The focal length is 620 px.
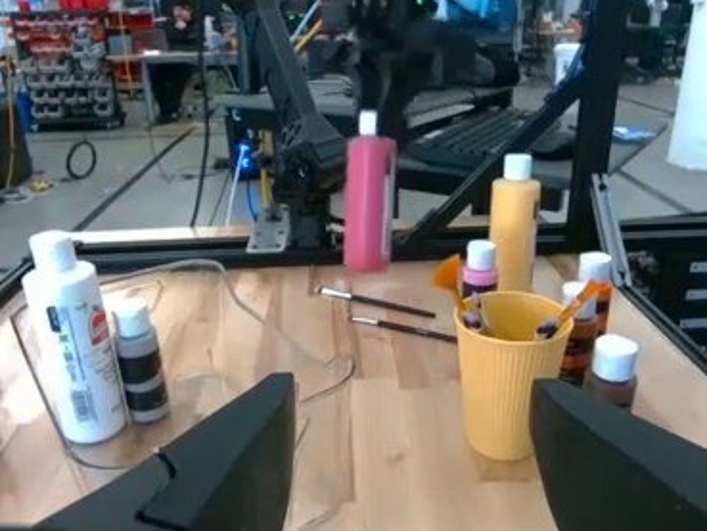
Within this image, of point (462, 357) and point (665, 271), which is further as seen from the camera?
point (665, 271)

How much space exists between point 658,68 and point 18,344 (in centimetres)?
539.3

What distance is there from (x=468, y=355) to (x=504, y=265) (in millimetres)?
268

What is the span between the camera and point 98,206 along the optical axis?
3620mm

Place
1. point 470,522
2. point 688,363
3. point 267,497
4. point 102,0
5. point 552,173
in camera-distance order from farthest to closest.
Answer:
point 102,0
point 552,173
point 688,363
point 470,522
point 267,497

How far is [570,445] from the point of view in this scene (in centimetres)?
8.9

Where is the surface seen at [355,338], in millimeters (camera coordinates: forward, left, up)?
(649, -2, -77)

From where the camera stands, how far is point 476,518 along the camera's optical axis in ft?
1.355

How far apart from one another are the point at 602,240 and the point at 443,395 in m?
0.370

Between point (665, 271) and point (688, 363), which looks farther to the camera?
point (665, 271)

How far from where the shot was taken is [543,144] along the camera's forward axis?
39.95 inches

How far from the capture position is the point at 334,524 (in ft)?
1.357

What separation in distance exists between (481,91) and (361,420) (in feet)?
3.432

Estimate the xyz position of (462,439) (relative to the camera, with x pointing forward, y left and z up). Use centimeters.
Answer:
(49.1, -8.8, -14.0)

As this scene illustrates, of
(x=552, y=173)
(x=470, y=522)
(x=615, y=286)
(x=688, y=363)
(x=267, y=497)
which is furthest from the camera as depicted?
(x=552, y=173)

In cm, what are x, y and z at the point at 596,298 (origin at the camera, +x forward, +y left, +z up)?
(55.0, -21.7, -2.9)

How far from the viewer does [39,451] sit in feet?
1.619

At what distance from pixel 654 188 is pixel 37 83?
436.1 cm

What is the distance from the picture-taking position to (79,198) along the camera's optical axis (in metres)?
3.771

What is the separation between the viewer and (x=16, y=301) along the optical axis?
0.744 metres

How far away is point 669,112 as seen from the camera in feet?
14.505

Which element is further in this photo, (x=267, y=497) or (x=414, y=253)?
(x=414, y=253)

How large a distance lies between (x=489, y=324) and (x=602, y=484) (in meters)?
0.385
